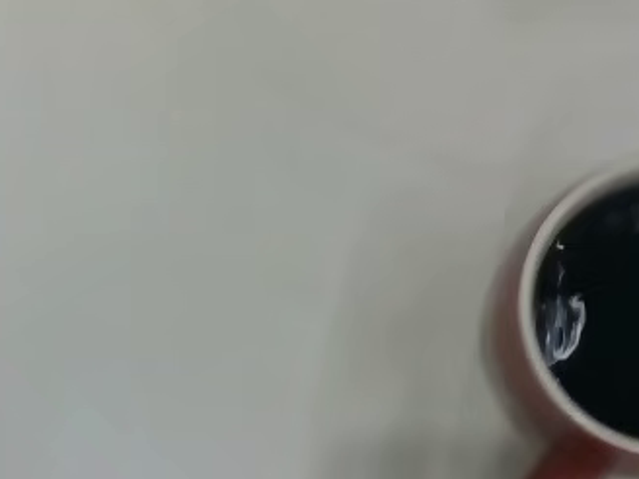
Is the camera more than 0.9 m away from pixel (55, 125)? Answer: No
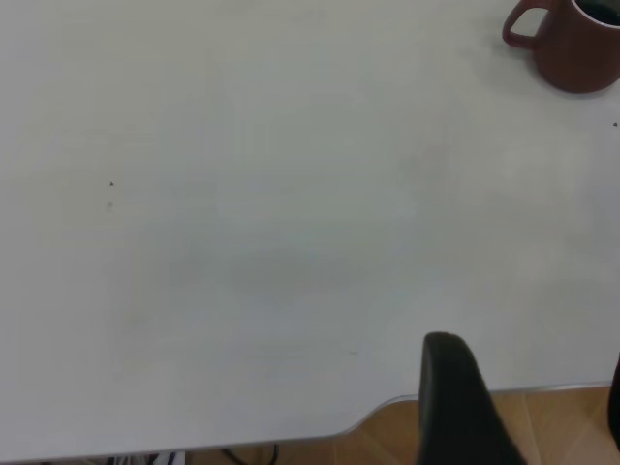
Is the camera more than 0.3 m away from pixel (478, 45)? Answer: Yes
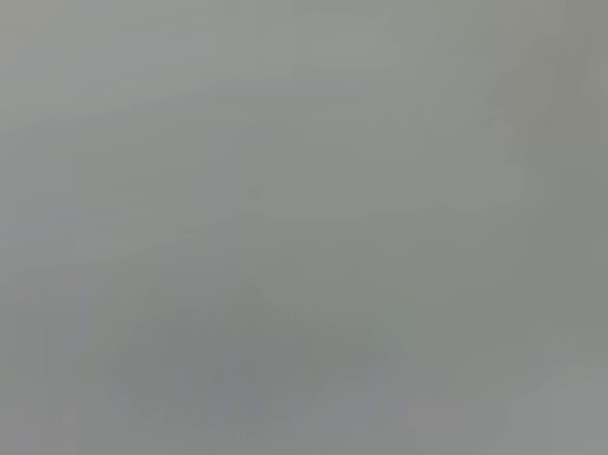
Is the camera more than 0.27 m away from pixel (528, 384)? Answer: Yes
